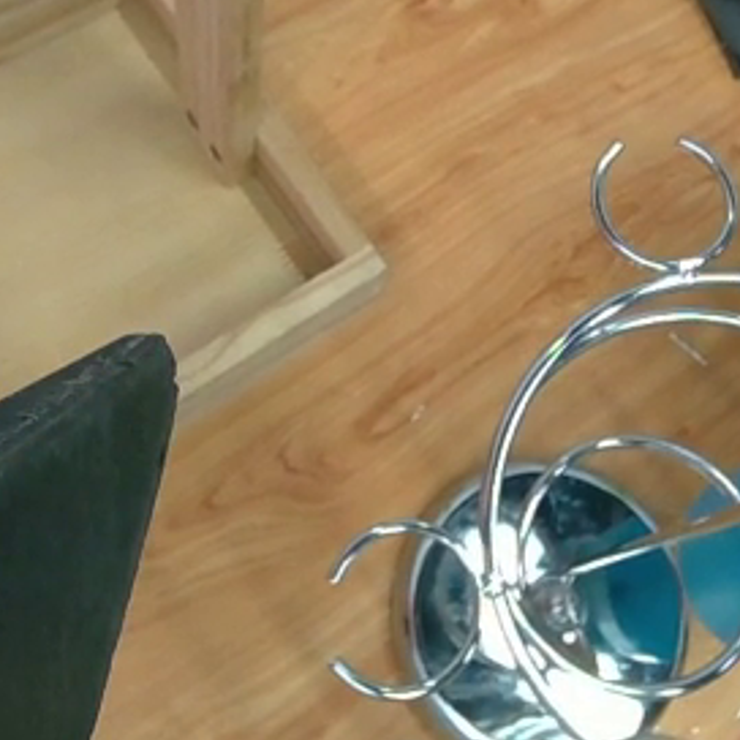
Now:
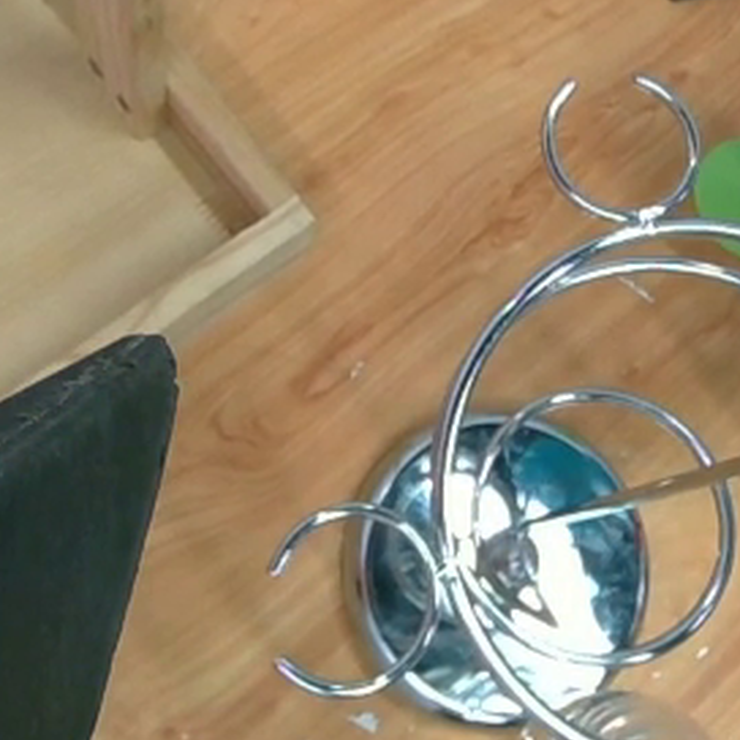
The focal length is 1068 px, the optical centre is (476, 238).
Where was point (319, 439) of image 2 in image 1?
[379, 477]
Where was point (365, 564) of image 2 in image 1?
[414, 602]
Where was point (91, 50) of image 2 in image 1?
[189, 102]
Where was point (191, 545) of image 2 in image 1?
[253, 570]
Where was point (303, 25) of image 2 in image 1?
[383, 88]
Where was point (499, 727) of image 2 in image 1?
out of view
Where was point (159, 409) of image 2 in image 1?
on the gripper
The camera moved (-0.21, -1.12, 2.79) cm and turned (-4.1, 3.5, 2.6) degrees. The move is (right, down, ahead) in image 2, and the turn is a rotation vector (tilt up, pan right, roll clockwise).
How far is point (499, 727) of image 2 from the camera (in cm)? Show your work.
Match in image 1: out of view, so can't triangulate
Depth ≈ 48.2 cm
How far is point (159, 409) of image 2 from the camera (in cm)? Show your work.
Match in image 1: it moves with the camera, so can't triangulate
Depth ≈ 14.5 cm
